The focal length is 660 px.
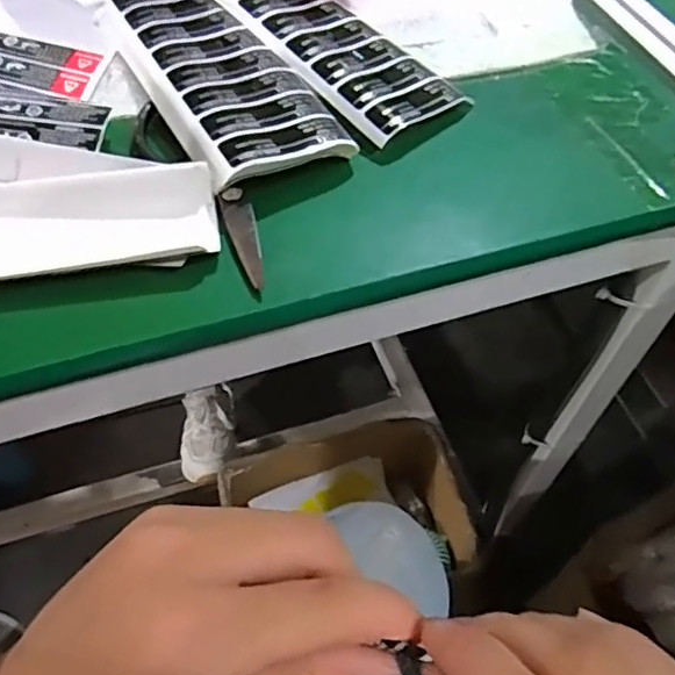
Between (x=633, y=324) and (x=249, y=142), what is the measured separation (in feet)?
1.112

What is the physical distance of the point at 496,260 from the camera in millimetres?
398

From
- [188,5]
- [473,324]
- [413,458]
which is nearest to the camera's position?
[188,5]

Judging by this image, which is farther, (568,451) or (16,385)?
(568,451)

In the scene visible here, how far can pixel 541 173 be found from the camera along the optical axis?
43.2 centimetres

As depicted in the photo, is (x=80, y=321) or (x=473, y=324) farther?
(x=473, y=324)

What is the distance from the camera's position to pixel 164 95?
0.439m

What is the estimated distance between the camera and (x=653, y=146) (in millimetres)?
454

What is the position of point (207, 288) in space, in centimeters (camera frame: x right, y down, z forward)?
(-7.4, -2.7, 37.2)

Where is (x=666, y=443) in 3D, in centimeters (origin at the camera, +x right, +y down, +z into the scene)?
(54.4, 17.6, 111.7)

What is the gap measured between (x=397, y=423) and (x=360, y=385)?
0.242 meters

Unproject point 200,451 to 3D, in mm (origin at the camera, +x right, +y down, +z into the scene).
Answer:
(-216, 179, 1024)

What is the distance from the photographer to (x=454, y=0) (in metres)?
0.542

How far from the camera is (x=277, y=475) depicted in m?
0.997

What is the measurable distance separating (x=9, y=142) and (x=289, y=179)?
0.581 ft

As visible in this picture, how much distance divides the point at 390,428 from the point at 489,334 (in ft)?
1.135

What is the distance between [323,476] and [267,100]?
0.728m

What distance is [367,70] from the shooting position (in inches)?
18.17

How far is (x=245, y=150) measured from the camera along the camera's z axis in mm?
397

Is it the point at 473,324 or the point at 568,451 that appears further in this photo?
the point at 473,324

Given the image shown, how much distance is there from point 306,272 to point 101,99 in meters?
0.216

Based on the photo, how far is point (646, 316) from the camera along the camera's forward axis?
1.757ft

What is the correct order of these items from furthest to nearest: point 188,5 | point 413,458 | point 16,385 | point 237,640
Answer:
point 413,458, point 188,5, point 16,385, point 237,640
